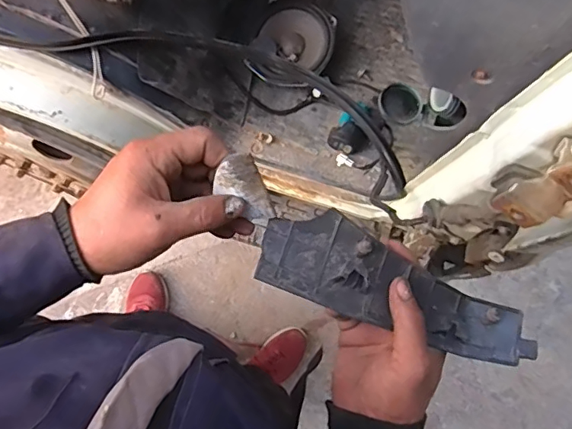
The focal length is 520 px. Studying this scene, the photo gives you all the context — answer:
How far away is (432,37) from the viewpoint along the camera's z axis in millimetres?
461

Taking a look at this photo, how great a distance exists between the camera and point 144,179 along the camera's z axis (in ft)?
1.173

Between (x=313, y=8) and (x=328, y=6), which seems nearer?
(x=313, y=8)

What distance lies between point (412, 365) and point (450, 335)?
0.170ft

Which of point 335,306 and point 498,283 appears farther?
point 498,283

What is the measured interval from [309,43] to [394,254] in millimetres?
558

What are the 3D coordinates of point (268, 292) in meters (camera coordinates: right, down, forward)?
(-0.050, 0.223, 1.486)

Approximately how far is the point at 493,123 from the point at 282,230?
0.919ft

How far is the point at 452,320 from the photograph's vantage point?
0.425 metres

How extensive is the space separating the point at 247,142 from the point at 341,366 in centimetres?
54.0

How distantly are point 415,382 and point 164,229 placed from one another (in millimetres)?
219

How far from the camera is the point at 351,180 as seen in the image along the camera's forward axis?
0.900 meters

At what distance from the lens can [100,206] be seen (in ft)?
1.159

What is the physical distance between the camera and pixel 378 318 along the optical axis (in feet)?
1.382

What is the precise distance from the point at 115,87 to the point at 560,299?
1.386 m

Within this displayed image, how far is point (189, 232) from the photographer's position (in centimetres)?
36.5

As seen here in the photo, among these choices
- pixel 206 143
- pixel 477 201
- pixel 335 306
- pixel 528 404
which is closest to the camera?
pixel 206 143

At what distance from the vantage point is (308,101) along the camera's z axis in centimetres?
91.4

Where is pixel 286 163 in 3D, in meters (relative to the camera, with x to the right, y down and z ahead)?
(0.001, -0.089, 0.901)

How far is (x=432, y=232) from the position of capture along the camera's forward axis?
0.825m

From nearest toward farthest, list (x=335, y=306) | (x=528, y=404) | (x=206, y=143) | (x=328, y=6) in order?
1. (x=206, y=143)
2. (x=335, y=306)
3. (x=328, y=6)
4. (x=528, y=404)

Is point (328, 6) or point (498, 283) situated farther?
point (498, 283)

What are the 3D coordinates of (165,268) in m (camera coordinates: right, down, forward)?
(-0.340, 0.153, 1.463)
